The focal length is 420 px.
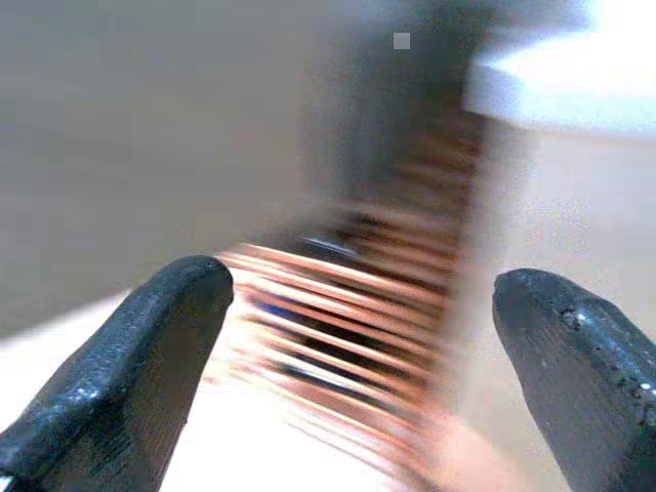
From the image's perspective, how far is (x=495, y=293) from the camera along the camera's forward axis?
10.1cm

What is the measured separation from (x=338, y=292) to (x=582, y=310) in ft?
2.133

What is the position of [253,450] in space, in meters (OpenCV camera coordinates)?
(-0.155, 0.436, 0.861)

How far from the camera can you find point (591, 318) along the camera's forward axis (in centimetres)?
6.9

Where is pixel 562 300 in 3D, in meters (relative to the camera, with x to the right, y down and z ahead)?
(0.043, 0.011, 0.076)

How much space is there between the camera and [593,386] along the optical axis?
0.216ft

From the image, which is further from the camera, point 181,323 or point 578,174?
point 578,174

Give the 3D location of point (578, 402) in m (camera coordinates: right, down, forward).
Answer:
(0.043, 0.027, 0.070)

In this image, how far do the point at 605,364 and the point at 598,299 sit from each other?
0.014 m

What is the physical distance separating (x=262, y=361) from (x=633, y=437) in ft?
2.806

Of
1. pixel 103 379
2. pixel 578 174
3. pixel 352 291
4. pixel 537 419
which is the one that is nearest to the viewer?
pixel 103 379

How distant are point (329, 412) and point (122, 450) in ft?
2.799

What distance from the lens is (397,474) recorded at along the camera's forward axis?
32.14 inches

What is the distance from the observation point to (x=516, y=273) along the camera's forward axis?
91mm

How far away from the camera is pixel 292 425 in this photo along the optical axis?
0.896 meters

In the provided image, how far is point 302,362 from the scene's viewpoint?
81.2 centimetres

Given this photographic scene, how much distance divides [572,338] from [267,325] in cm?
77.6

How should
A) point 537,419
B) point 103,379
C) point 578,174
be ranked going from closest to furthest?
point 103,379, point 537,419, point 578,174

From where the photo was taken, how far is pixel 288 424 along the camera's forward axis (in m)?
0.898

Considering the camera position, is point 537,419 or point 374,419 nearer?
point 537,419

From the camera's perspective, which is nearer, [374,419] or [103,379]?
[103,379]

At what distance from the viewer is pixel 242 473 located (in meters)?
0.828
